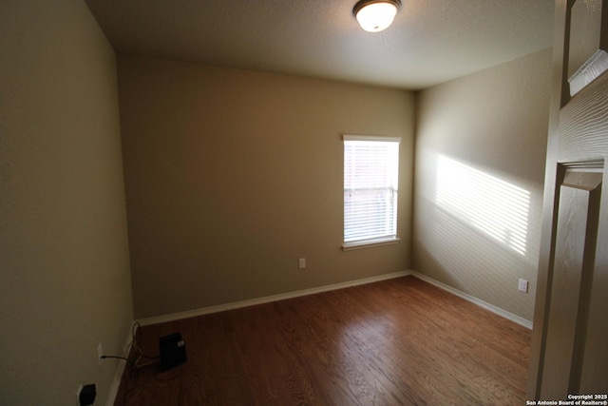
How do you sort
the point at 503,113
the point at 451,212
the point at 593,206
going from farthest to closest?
1. the point at 451,212
2. the point at 503,113
3. the point at 593,206

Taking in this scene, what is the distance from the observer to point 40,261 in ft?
3.40

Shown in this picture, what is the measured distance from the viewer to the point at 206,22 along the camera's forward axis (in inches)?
76.1

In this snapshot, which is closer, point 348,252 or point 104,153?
point 104,153

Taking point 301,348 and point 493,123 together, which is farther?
point 493,123

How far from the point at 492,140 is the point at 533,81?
1.95 ft

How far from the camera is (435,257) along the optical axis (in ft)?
11.7

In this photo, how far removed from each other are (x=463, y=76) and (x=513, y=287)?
7.76 feet

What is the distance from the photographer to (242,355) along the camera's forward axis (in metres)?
2.21

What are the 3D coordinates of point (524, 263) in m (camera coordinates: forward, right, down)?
(2.62, 2.17, 0.60)

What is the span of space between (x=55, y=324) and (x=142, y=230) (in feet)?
5.24

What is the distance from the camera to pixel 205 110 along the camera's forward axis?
2709mm

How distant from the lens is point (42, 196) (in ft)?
3.52

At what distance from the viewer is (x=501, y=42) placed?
227cm

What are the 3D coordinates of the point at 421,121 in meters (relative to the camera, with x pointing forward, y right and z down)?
(3.67, 1.61, -1.12)

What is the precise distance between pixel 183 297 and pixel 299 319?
1227 mm

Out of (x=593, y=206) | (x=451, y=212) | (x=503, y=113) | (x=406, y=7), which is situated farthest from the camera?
(x=451, y=212)

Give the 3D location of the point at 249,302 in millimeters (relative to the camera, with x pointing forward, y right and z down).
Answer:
(3045, -623, 1138)

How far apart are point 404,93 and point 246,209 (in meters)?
2.66

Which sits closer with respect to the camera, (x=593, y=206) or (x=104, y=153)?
(x=593, y=206)

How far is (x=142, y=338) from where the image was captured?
242cm

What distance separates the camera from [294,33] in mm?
2098

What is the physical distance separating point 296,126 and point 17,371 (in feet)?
9.14
